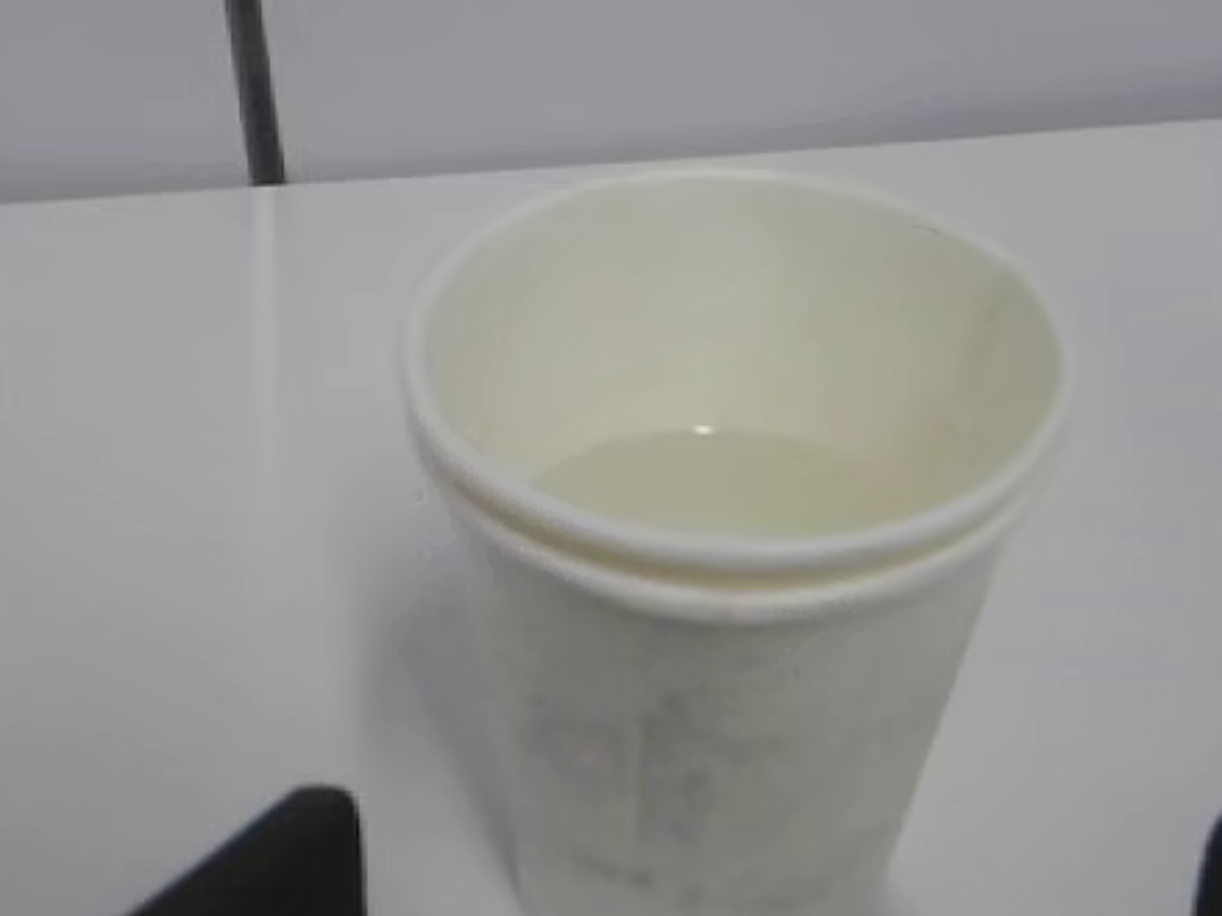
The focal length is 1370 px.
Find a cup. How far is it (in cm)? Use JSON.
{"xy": [741, 419], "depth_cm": 17.9}
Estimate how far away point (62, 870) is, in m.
0.180
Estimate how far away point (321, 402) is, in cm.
27.2
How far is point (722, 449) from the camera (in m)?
0.180
